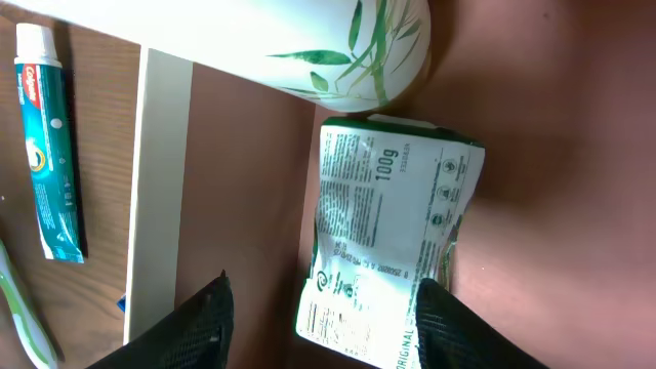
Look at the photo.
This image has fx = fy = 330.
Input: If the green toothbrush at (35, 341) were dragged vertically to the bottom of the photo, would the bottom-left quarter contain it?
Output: yes
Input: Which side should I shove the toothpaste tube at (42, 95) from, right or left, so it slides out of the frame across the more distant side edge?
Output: left
